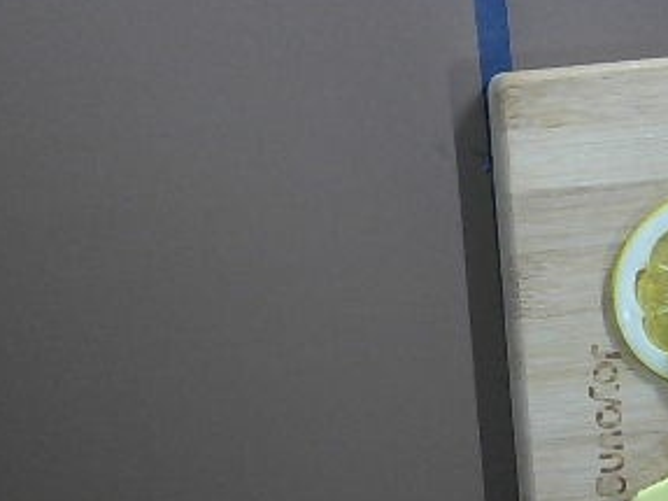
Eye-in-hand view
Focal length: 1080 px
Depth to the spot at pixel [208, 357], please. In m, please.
~0.342 m
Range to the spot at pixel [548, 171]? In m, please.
~0.323 m
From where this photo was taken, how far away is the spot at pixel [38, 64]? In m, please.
~0.332 m
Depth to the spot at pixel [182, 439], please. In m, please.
~0.345 m
